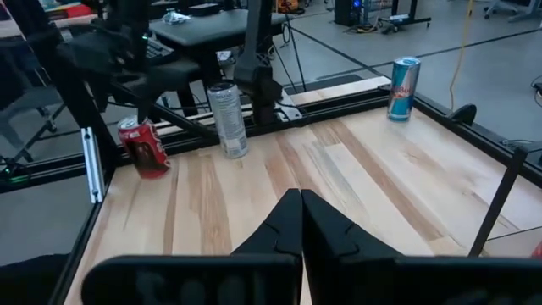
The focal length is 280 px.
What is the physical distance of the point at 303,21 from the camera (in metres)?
5.481

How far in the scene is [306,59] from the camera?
12.075 feet

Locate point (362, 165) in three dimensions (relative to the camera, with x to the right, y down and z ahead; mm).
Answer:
(165, 23, 523)

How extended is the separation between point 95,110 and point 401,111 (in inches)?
25.46

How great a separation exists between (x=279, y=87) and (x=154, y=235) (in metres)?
0.399

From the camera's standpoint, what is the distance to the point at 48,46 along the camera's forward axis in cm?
45.2

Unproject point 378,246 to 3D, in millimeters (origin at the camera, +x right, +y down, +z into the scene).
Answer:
(24, 21, 63)

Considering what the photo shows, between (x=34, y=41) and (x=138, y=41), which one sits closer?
(x=138, y=41)

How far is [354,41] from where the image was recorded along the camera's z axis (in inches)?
161.46

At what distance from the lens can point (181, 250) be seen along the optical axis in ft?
1.358

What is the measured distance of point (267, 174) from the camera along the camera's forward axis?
53.5cm

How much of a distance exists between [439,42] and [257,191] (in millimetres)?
4095

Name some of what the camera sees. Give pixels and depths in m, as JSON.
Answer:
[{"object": "silver can", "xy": [229, 119], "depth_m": 0.538}]

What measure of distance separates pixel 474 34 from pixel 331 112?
4278mm

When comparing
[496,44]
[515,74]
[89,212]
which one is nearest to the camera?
[89,212]

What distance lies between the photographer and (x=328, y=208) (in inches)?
3.38

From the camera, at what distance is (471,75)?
2730 mm

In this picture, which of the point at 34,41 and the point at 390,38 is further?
the point at 390,38
